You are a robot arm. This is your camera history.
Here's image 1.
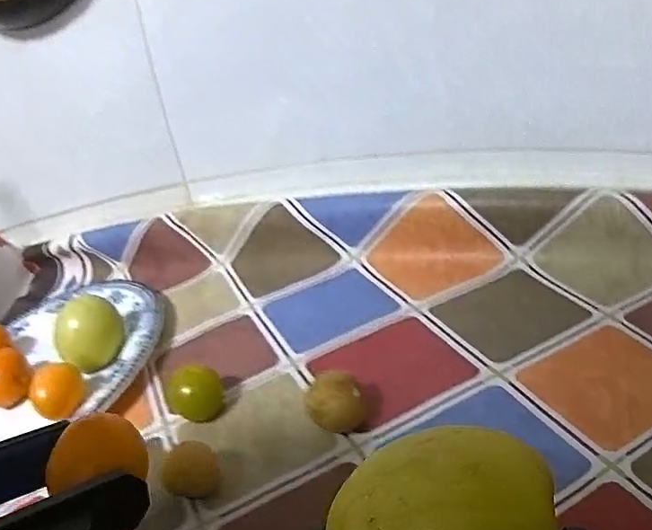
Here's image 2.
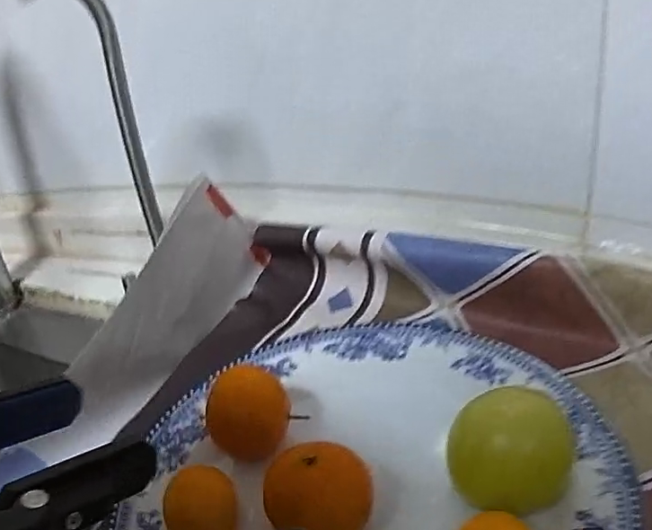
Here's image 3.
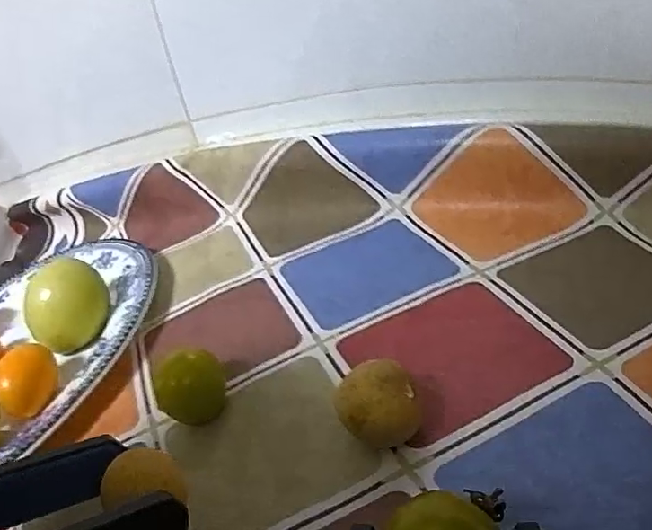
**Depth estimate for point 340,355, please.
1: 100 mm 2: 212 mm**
2: 212 mm

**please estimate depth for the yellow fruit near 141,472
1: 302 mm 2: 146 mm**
2: 146 mm

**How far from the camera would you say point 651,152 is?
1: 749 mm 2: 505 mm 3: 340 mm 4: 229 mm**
4: 229 mm

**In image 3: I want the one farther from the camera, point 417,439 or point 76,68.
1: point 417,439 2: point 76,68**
2: point 76,68

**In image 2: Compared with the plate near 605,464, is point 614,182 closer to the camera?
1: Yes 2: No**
2: No

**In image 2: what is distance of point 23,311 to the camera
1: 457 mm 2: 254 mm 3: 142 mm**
1: 457 mm

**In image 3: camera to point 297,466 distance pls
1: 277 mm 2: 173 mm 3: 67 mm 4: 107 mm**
2: 173 mm

